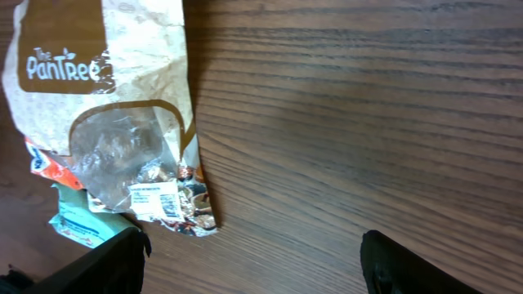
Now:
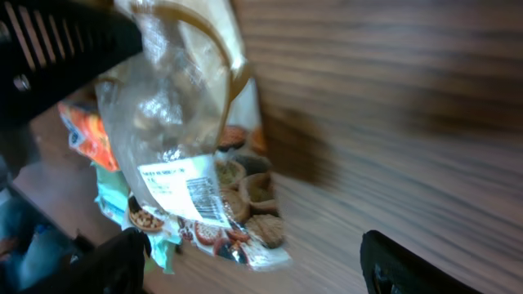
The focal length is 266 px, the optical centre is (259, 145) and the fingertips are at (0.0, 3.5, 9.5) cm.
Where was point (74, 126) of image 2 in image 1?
[40, 154]
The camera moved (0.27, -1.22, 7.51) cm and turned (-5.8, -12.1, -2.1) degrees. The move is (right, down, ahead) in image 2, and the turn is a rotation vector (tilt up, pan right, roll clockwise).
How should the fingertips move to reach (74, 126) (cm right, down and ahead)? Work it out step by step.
In image 1: (40, 154)
Lens distortion: small
Without the rotation = (40, 154) rotated by (5.8, 12.1, 2.1) degrees = (121, 121)
Disparity in x = 121 − 74 = 47 px
Pixels from centre = 121 − 259 = -138 px
Depth = (focal length × move right − pixels from centre × move ahead) / disparity = (266 × 0.27 − (-138) × 7.51) / 47 = (71.82 − (-1036.38)) / 47 = 1108.2 / 47 = 23.6 cm
Right of the camera ≈ -16.6 cm
Down from the camera ≈ -1.7 cm
Offset = (right, down, depth) − fingertips = (-16.6, -1.7, 23.6) − (0.0, 3.5, 9.5) = (-16.6, -5.2, 14.1) cm
Between the fingers? no
